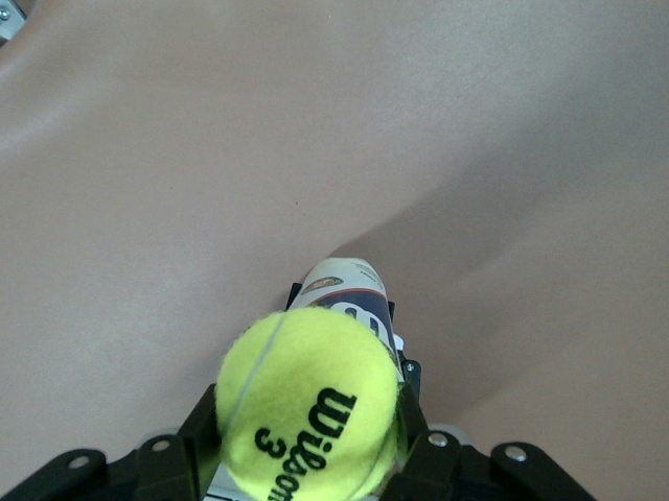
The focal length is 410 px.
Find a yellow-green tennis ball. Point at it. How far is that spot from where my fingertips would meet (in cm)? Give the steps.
Where the fingertips would meet: at (310, 399), depth ≈ 16.4 cm
Yellow-green tennis ball: at (307, 383), depth ≈ 12.0 cm
Forward = object depth - fingertip depth = 12.0 - 16.4 = -4.4 cm
Right of the fingertips ≈ 0.2 cm
Down from the fingertips ≈ -2.1 cm
Distance = √(forward² + right² + down²) = √((-4.4)² + 0.2² + (-2.1)²) = 4.9 cm
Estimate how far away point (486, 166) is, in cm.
35.9
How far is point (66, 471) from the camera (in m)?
0.099
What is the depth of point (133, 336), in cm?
40.7
